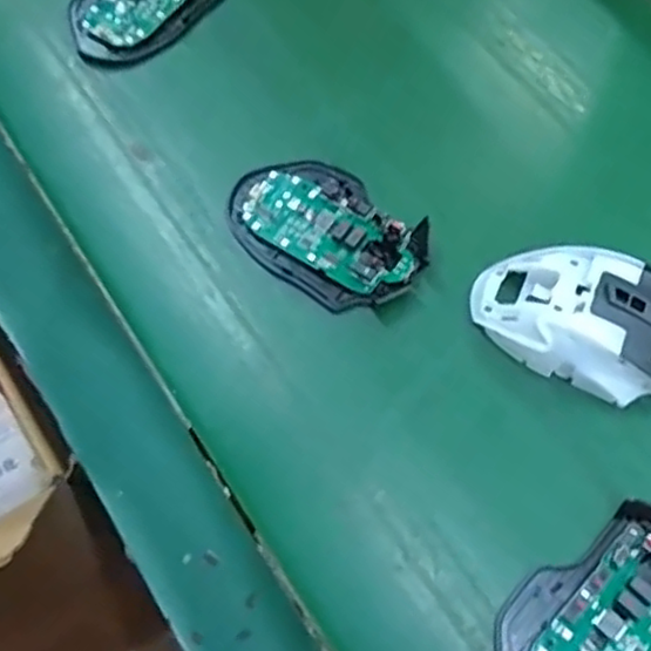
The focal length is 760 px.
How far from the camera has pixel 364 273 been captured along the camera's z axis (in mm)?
404

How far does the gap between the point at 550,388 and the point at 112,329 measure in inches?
9.20

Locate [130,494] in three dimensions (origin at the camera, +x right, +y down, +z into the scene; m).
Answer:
(-0.094, 0.083, 0.368)

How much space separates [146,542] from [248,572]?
5.0 centimetres

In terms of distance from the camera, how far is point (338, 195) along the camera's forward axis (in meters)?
0.429

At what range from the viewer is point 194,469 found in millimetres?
374

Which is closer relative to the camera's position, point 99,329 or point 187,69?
point 99,329

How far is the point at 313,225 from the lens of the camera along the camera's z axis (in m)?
0.422

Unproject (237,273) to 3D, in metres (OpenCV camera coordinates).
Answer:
(-0.047, -0.027, 0.419)

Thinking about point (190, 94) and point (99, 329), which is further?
point (190, 94)

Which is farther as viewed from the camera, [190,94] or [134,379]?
[190,94]

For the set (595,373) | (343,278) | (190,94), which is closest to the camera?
(595,373)

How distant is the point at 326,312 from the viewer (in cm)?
40.3

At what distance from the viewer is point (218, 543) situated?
0.352m

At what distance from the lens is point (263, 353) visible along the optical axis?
398 mm

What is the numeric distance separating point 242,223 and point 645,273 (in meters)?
0.215

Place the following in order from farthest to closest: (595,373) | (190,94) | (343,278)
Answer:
(190,94)
(343,278)
(595,373)

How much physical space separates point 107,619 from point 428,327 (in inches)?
21.10

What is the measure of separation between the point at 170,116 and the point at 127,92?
36mm

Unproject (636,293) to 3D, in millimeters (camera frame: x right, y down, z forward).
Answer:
(152, -15, 366)

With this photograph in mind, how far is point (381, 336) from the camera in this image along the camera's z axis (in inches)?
15.68

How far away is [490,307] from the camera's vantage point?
1.291 ft

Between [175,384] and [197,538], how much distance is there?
8.4 cm
